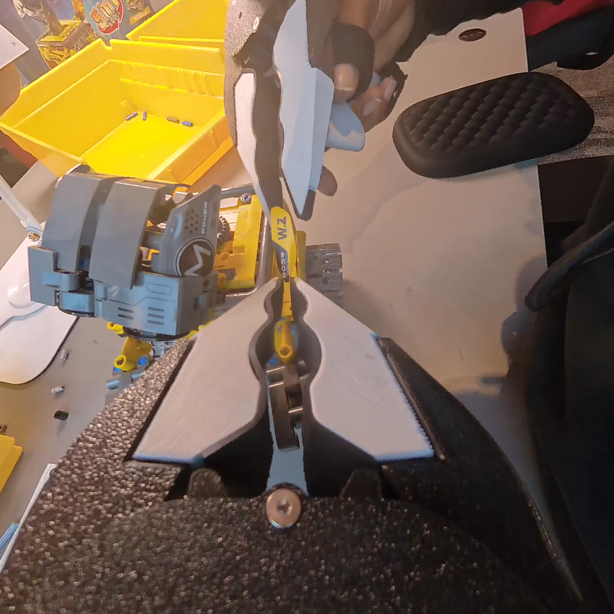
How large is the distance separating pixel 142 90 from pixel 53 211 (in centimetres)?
50.7

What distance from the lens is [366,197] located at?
0.34m

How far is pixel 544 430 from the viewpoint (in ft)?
0.58

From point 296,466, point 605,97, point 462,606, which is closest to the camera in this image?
point 462,606

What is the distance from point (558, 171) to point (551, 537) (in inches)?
15.55

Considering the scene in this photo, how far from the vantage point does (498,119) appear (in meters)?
0.33

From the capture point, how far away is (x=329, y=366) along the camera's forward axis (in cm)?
8.7

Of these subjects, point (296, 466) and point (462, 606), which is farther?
point (296, 466)

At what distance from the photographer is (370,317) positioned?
0.27m

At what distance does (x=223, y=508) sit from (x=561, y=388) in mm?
207

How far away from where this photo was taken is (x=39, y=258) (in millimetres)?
126

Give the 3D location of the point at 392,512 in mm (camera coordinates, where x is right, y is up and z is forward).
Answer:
(14, -35, 51)

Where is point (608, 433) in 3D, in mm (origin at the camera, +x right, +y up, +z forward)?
(143, -61, 153)

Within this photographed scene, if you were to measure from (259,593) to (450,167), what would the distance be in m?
0.37

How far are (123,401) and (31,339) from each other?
1.170 feet

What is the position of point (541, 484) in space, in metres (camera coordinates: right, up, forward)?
(0.142, -0.109, 0.192)

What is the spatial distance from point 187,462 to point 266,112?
190 mm

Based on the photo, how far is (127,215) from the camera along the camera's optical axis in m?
0.12

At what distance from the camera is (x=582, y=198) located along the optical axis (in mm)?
365

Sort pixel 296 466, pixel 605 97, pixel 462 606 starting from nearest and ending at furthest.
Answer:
pixel 462 606, pixel 296 466, pixel 605 97

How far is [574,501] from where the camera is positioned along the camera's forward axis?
154 mm
